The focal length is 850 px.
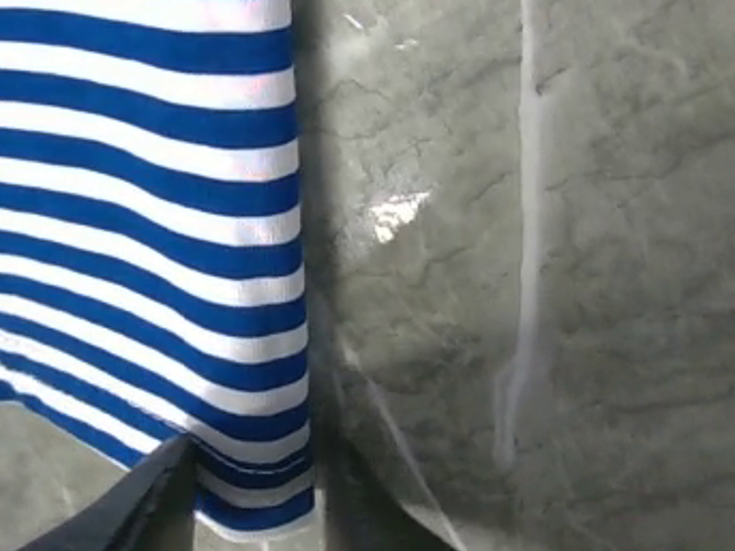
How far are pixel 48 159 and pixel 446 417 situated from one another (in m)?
0.077

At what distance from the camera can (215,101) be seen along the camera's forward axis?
0.365 feet

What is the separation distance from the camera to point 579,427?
0.396 feet

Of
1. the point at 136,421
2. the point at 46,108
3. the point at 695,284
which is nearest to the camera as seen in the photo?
the point at 695,284

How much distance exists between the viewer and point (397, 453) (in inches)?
5.55

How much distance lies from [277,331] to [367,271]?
16mm

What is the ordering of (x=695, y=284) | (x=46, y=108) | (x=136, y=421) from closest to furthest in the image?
1. (x=695, y=284)
2. (x=46, y=108)
3. (x=136, y=421)

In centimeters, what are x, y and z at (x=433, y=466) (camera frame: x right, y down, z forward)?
(1.1, 3.1, 13.8)

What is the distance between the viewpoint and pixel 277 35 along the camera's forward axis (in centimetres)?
10.8

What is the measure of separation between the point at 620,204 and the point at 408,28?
33mm

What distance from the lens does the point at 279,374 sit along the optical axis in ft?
0.424

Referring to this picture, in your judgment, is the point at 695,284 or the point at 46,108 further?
the point at 46,108

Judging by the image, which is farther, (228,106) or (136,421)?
(136,421)

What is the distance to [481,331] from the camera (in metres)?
0.122

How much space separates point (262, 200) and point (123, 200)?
0.028m

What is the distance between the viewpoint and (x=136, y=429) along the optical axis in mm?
153

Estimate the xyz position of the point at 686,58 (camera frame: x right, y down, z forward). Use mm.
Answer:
(33, -22, 94)

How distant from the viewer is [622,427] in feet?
0.385

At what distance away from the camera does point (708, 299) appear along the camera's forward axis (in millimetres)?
104

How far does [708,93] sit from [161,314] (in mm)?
84

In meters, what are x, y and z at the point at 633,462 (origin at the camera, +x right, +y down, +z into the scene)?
(0.037, 0.026, 0.119)

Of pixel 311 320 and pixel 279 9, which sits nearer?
pixel 279 9

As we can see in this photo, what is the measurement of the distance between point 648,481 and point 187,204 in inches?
2.99
